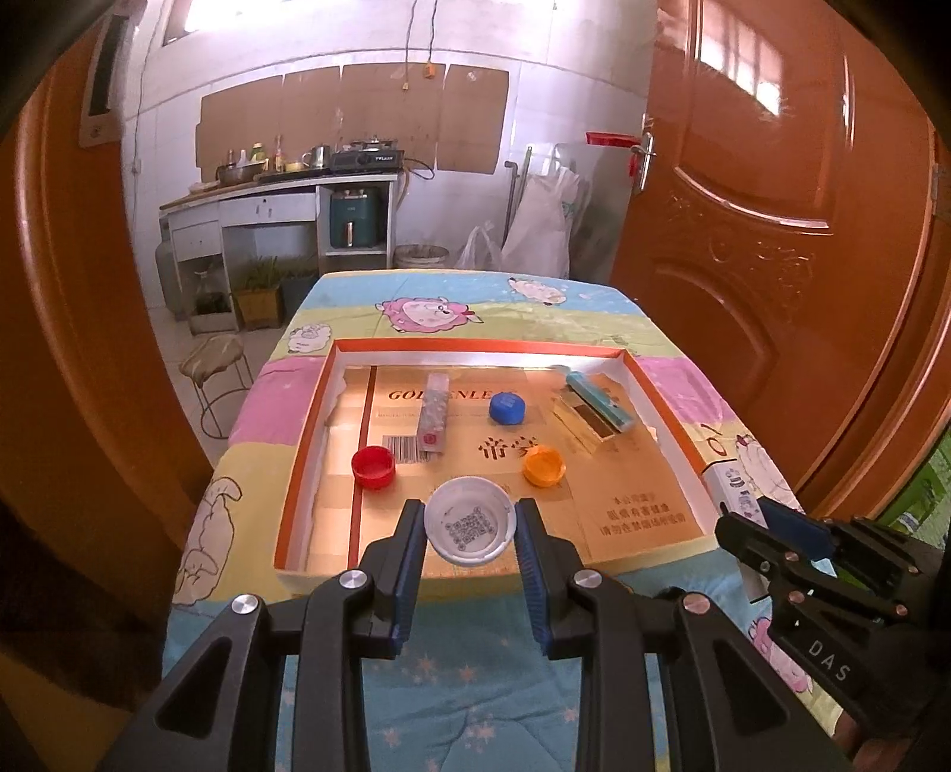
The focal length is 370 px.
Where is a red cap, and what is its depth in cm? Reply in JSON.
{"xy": [374, 465], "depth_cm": 24.9}
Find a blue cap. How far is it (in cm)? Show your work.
Location: (506, 408)
Edges: (488, 408), (525, 408)
Apparent size = 525 - 488 = 37 px
True size ≈ 3.0 cm
Distance = focal length * true size / apparent size = 370 * 3.0 / 37 = 30.0 cm
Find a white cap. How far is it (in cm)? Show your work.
Location: (470, 515)
Edges: (470, 476), (470, 566)
Apparent size = 566 - 476 = 90 px
True size ≈ 3.1 cm
Distance = focal length * true size / apparent size = 370 * 3.1 / 90 = 12.7 cm
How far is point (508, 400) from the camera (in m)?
0.301
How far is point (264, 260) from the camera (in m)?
1.589
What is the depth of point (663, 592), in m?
0.189
